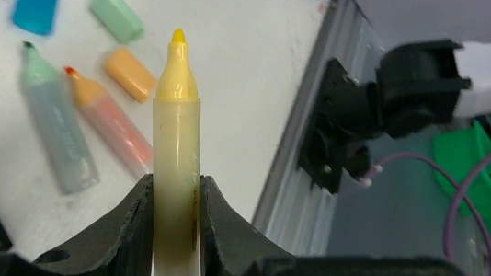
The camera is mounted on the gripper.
> How long is the mint pen near (52, 109), as best you can tell?
a) 0.18 meters
b) 0.03 meters
c) 0.06 meters
d) 0.10 meters
d
> Compared to 0.06 meters, is the mint pen near (52, 109) wider?
a) No
b) Yes
a
> Compare the pastel yellow pen near (176, 104) with the mint pen near (52, 109): which one is closer to the camera?
a) the mint pen
b) the pastel yellow pen
b
